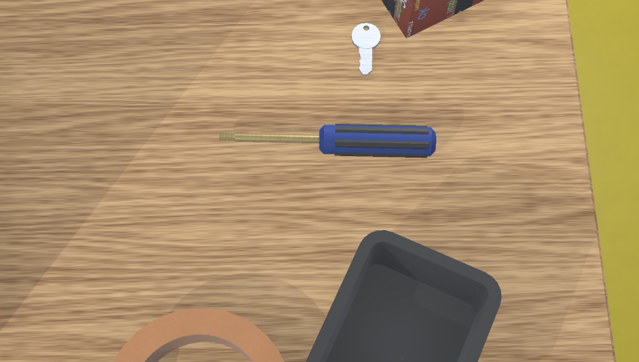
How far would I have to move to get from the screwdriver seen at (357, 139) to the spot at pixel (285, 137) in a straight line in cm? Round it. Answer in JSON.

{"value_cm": 5}

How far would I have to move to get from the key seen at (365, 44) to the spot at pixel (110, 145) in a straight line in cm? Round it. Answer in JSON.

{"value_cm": 18}

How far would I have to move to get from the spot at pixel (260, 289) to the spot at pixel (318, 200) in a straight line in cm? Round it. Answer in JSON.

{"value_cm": 7}

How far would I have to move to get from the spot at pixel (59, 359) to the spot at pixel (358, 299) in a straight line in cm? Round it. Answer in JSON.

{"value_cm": 18}

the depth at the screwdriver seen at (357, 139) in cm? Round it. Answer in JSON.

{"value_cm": 56}

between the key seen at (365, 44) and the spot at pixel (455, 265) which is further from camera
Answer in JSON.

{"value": "key seen at (365, 44)"}

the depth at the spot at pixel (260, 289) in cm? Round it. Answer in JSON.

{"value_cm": 55}

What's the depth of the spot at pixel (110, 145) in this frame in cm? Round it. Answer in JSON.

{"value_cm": 58}

